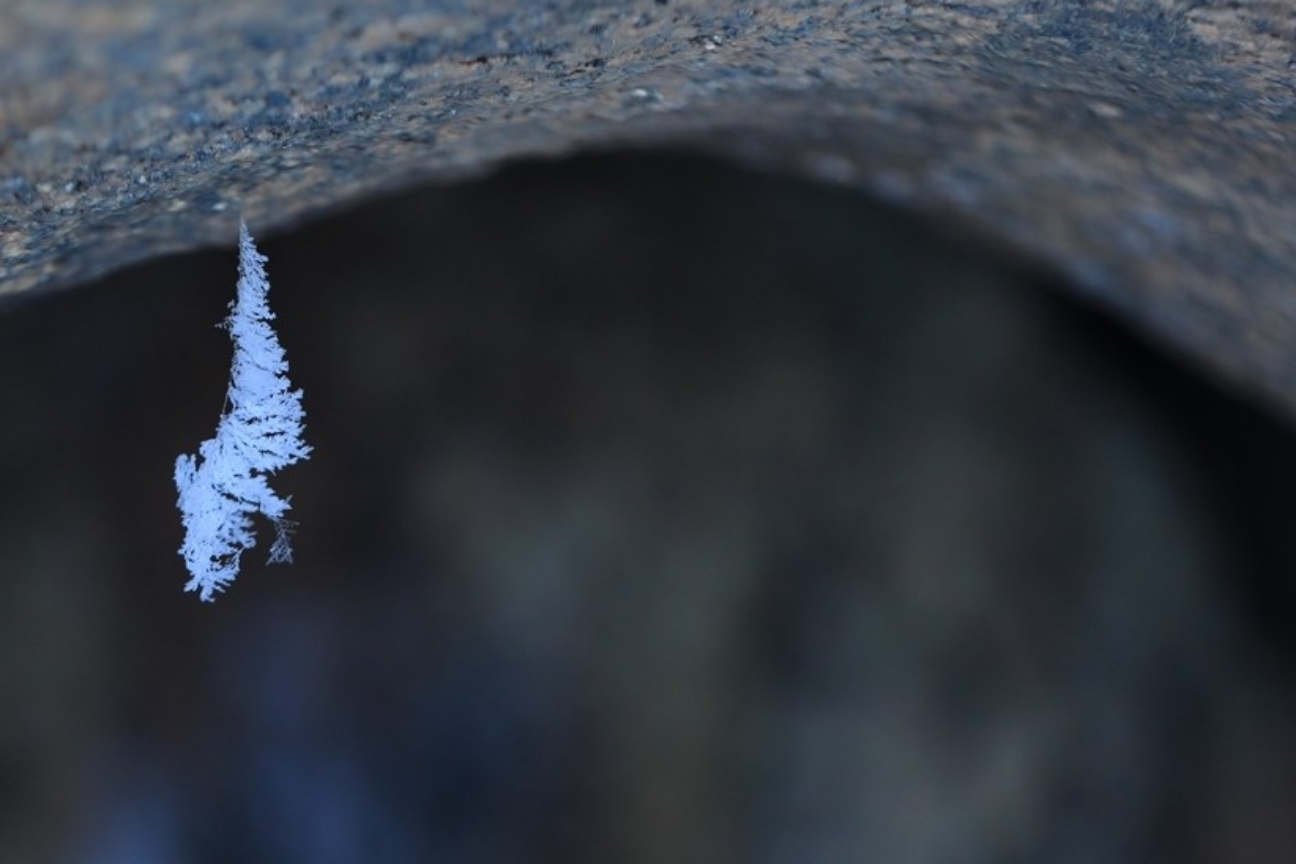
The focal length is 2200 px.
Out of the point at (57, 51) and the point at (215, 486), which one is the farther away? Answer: point at (215, 486)
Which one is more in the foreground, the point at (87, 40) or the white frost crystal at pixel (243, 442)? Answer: point at (87, 40)
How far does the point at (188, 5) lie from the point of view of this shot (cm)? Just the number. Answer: 16.0
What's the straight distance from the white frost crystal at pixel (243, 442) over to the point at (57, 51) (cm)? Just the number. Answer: 5.4
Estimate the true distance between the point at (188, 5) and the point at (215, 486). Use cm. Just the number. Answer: 5.7
